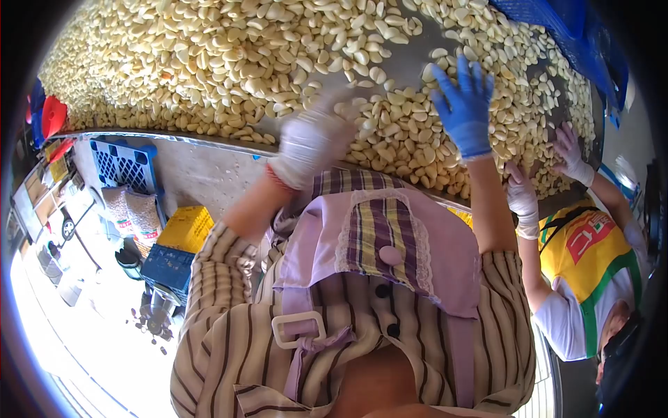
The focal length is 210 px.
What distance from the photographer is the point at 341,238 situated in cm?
16.4

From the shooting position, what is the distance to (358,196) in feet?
0.799

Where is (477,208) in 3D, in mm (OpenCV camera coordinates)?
(243, -11, 308)

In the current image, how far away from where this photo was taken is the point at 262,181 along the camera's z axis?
0.281 meters

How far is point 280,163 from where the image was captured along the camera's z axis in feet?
0.922

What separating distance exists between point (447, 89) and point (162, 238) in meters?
2.541

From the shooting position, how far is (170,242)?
161.4 cm

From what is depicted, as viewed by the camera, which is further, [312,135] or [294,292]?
[312,135]

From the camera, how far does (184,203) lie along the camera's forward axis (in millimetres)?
1897

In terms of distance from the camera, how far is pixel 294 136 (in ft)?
0.901

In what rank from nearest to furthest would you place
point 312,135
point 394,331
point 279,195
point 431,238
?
point 394,331 → point 431,238 → point 312,135 → point 279,195

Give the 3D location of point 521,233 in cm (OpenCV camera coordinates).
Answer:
(46.7, 4.6, 38.2)

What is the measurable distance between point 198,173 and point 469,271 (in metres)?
1.991

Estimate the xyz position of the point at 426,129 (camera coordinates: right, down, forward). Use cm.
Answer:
(17.1, -15.9, 35.3)

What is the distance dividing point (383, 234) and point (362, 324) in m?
0.079

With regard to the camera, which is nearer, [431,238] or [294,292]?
[294,292]

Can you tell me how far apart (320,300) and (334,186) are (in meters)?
0.198

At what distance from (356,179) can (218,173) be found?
5.193 ft

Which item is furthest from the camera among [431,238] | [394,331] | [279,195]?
[279,195]

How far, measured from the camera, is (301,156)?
0.911 feet

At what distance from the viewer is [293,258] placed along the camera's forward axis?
0.184 metres

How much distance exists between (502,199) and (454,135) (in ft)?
0.447
